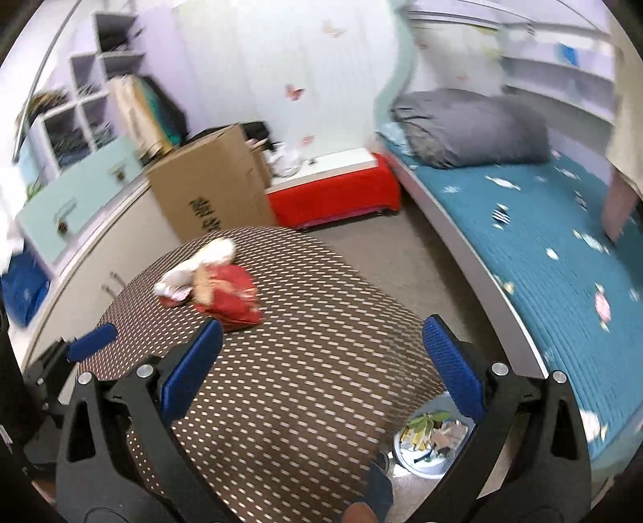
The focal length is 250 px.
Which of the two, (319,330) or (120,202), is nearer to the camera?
(319,330)

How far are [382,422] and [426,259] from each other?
3.868 feet

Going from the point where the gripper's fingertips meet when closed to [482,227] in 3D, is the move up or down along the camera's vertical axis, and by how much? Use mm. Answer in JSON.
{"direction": "up", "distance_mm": 108}

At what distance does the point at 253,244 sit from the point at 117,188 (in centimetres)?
96.4

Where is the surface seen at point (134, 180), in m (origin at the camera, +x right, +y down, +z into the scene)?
(-0.954, -0.340, 0.947)

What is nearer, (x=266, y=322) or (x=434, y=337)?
(x=434, y=337)

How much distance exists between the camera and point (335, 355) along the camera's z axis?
231 millimetres

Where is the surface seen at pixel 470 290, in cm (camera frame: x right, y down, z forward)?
(69.6, 20.0, 100.7)

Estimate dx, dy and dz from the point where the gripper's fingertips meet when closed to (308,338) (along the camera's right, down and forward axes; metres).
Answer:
(-0.017, 0.060, 0.125)

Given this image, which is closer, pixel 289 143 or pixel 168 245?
pixel 168 245

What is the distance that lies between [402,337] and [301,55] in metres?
1.642

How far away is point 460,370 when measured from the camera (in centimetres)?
7.4

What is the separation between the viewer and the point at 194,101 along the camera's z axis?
1.256 meters

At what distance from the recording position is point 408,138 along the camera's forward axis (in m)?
1.206

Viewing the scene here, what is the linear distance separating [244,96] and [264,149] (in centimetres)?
42.2

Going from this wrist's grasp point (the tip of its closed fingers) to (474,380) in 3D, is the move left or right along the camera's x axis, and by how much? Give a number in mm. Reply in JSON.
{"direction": "right", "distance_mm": 51}

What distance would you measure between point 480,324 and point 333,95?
1550 mm

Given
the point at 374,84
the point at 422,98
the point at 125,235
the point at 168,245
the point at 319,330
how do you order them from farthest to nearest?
the point at 374,84 → the point at 422,98 → the point at 168,245 → the point at 125,235 → the point at 319,330

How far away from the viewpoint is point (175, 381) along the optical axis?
0.064 meters

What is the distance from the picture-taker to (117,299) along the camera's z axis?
0.396 meters

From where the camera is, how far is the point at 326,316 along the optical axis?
27.1 cm

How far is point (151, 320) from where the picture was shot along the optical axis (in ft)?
1.066

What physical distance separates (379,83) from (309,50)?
51.1cm

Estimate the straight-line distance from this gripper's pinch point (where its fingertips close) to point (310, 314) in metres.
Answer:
0.154

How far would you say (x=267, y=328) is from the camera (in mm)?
275

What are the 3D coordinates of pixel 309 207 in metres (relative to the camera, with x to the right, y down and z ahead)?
(-0.081, -0.248, 1.505)

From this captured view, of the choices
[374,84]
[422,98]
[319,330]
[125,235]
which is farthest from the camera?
[374,84]
